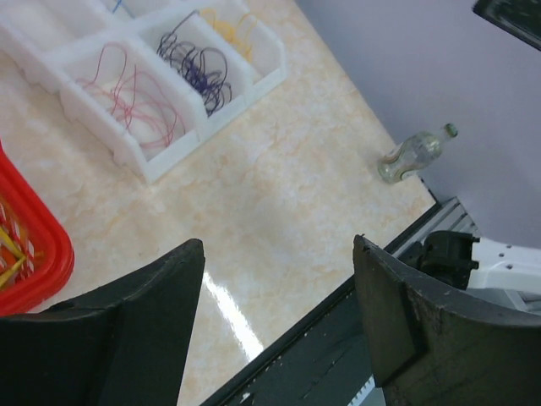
Please estimate the fingertips' distance from the red basket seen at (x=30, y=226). Use millimeters. No need to be exact. Use a full sentence.

The distance from the fingertips to the red basket is 139 mm.

Looking down the gripper's axis, how far ahead of the tips is the white divided tray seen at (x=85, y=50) in millimeters? No need to be exact. Use a full sentence.

The fingertips would draw even with the white divided tray after a forward move of 343 mm.

